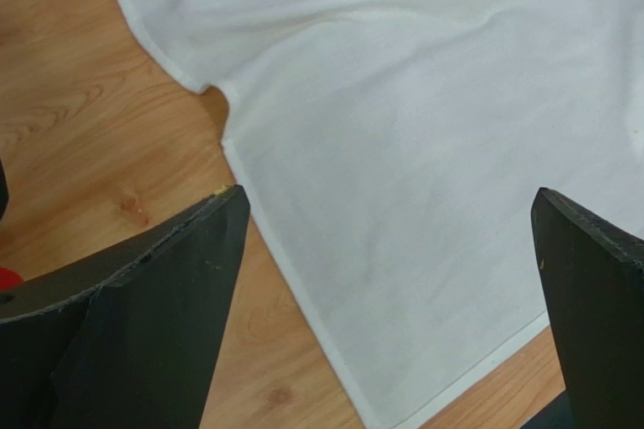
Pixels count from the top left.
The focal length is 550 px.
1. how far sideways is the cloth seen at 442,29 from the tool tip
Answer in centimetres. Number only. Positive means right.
4.2
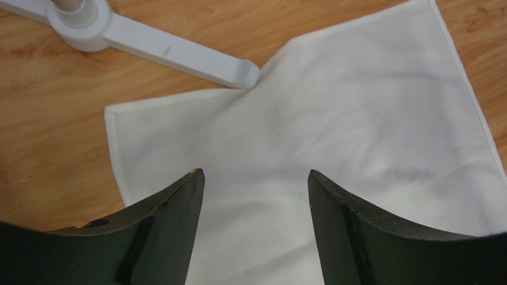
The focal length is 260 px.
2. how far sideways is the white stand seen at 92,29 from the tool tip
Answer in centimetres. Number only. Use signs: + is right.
-16.3
